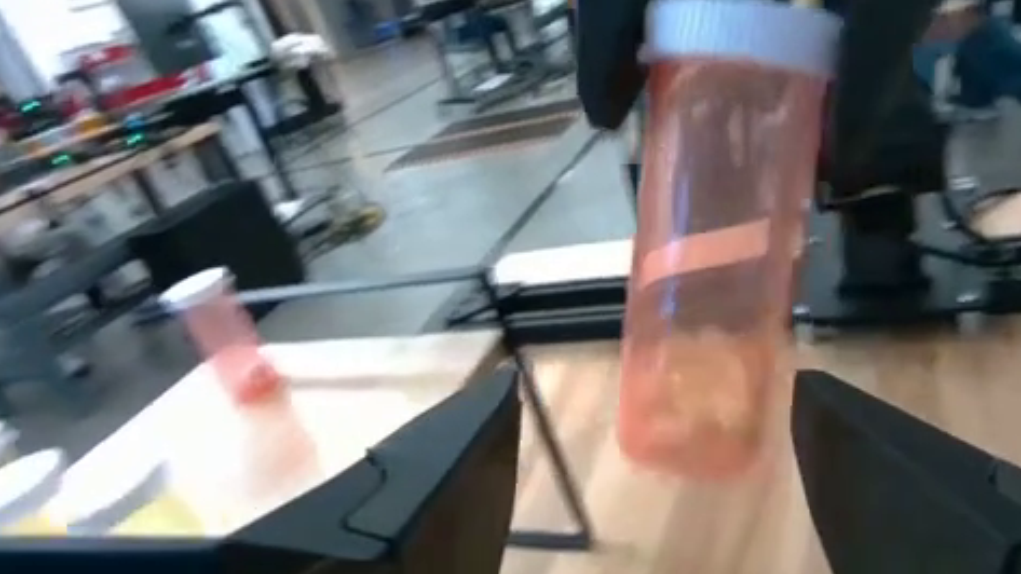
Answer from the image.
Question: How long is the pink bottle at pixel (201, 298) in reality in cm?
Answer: About 6.6 cm.

